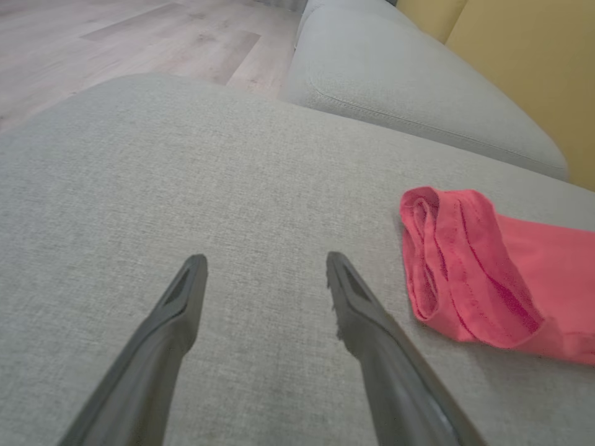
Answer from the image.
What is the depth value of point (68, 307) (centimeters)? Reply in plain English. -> The distance from the camera to point (68, 307) is 12.4 cm.
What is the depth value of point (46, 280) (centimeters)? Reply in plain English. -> The distance from the camera to point (46, 280) is 13.0 cm.
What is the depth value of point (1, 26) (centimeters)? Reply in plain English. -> The distance from the camera to point (1, 26) is 119.5 cm.
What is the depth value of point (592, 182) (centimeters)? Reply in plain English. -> The distance from the camera to point (592, 182) is 61.9 cm.
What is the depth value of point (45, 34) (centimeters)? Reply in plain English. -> The distance from the camera to point (45, 34) is 123.3 cm.
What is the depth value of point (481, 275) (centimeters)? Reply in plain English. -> The distance from the camera to point (481, 275) is 17.0 cm.
